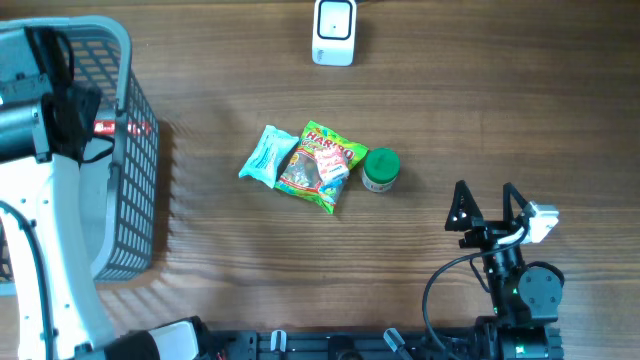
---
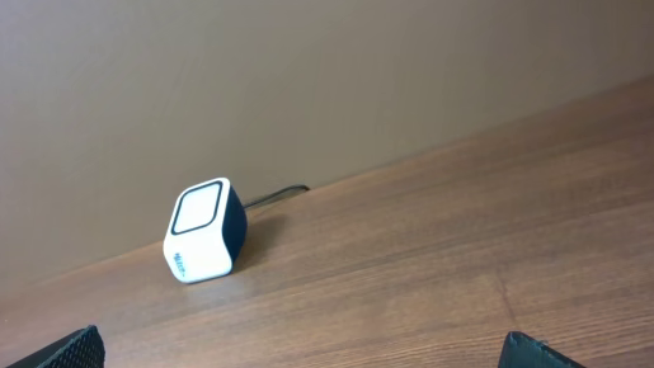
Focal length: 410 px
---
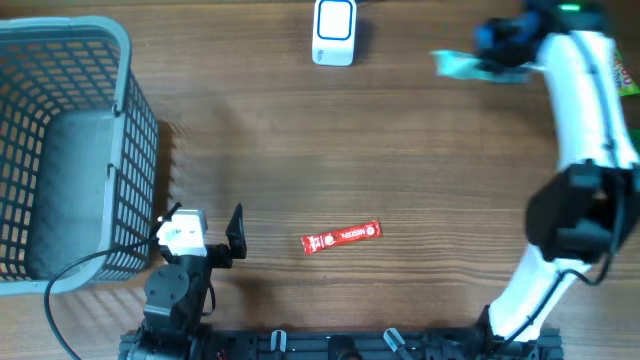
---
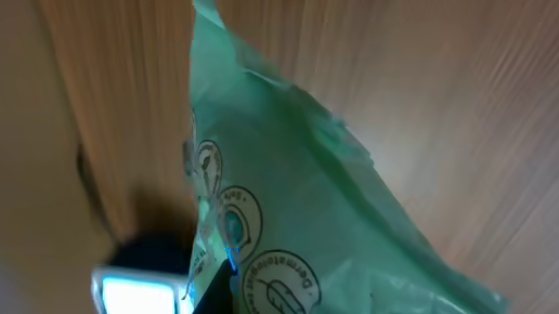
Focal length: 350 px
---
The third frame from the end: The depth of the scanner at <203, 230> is 20 in.
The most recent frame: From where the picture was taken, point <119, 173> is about 15 in away.
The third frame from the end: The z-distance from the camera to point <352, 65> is 22 in.
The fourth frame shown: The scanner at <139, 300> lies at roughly 14 in from the camera.
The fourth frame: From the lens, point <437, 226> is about 11 in away.
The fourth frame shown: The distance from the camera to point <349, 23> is 8 in.
